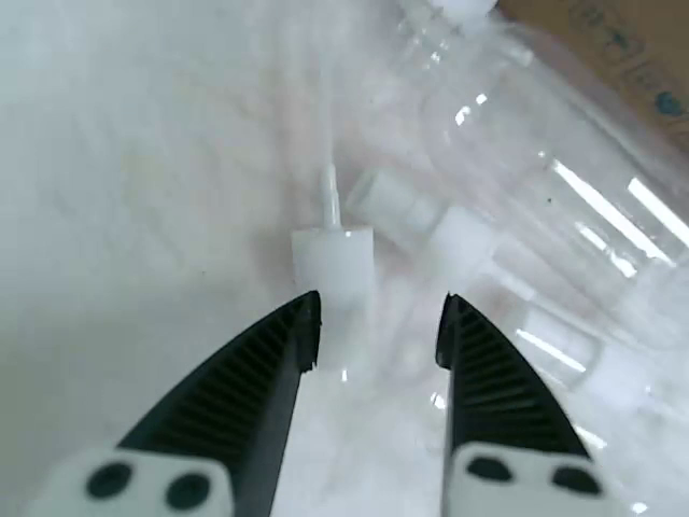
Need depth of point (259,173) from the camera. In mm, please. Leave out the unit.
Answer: 149
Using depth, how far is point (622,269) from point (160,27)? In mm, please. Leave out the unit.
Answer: 171
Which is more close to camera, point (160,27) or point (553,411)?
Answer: point (553,411)
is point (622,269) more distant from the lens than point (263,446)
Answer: yes
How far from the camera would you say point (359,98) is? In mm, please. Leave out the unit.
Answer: 153
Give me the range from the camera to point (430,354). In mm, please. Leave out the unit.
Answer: 164
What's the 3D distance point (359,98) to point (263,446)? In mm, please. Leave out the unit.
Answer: 107
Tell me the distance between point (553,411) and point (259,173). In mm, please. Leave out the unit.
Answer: 104
